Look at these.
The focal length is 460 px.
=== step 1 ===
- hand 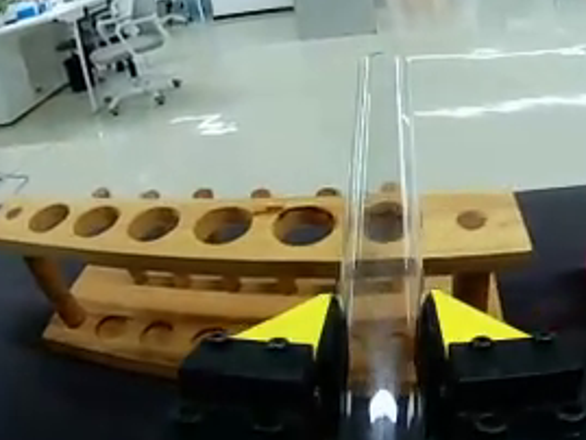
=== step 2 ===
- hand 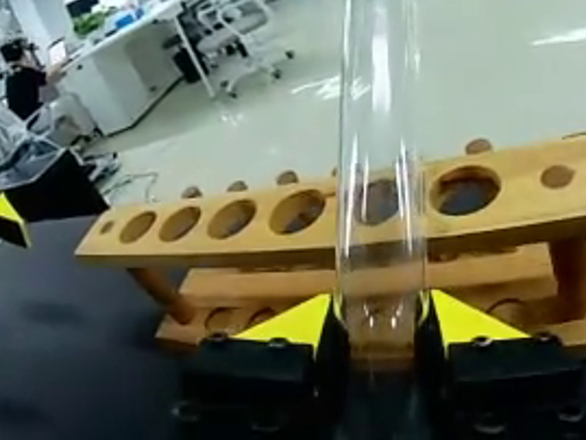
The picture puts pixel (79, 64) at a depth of 10.6 feet.
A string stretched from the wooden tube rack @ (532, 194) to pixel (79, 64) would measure 12.3 feet.
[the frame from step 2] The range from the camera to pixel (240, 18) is 10.0 feet.
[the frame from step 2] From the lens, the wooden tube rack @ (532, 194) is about 0.4 feet away.
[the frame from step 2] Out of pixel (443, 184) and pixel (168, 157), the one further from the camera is pixel (168, 157).
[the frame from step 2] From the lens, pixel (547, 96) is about 5.2 feet away.
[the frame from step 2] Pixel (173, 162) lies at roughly 8.7 feet from the camera.
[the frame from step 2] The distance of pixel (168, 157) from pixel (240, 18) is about 3.8 feet.
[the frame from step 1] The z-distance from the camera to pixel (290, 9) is 15.0 feet.
